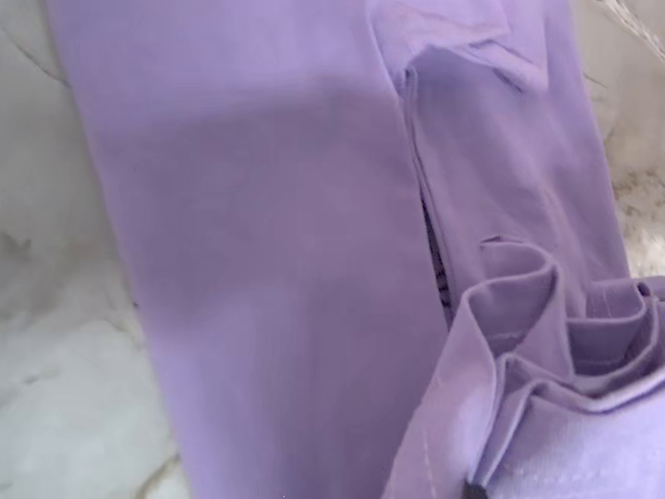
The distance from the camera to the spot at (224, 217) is 169 mm.
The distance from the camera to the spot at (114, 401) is 164 mm.
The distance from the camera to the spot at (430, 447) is 92 mm.
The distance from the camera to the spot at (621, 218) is 236 mm.
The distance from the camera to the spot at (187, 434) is 169 mm.
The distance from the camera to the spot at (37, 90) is 160 mm.
